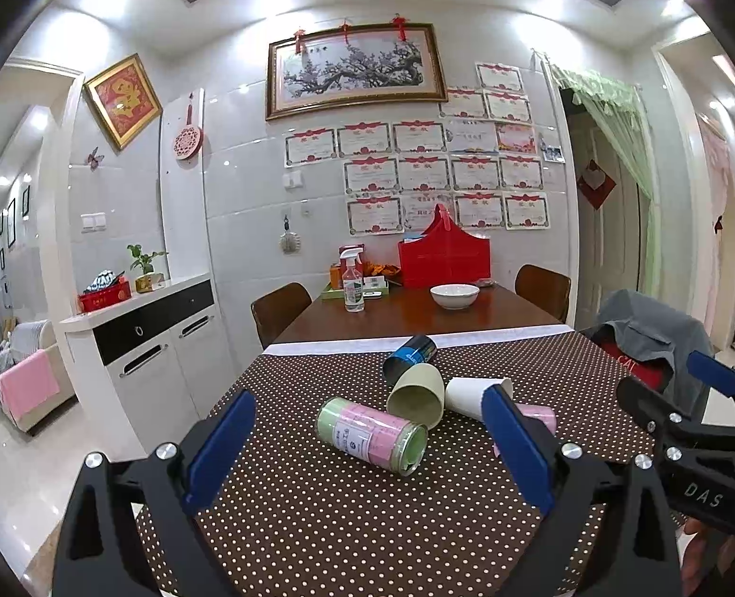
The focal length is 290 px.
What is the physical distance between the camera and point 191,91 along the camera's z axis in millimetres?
1273

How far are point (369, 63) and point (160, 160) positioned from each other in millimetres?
1399

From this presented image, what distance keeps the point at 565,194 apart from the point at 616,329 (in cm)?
102.8

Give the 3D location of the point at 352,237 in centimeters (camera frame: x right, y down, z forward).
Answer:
(-7.6, -31.0, 146.2)

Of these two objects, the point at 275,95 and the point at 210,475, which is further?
the point at 275,95

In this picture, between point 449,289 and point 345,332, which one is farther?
point 449,289

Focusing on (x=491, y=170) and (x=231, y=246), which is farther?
(x=231, y=246)

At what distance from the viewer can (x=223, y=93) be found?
1294 millimetres

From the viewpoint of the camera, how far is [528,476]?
0.067 m

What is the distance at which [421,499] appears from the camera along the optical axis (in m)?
0.262

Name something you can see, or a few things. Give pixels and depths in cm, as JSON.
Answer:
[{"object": "white cabinet", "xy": [145, 351], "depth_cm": 93.6}, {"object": "pink-and-green can", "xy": [372, 435], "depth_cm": 30.6}, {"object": "pale green cup", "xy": [417, 401], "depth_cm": 39.0}]

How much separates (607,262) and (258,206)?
2525 millimetres

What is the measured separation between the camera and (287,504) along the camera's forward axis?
0.264 m

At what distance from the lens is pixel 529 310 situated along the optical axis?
2.754ft

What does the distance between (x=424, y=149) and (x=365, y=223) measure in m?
0.495

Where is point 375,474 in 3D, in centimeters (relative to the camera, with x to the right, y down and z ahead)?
(1.0, 21.3, 30.9)

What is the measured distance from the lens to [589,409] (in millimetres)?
340

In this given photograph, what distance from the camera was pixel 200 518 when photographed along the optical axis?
223mm
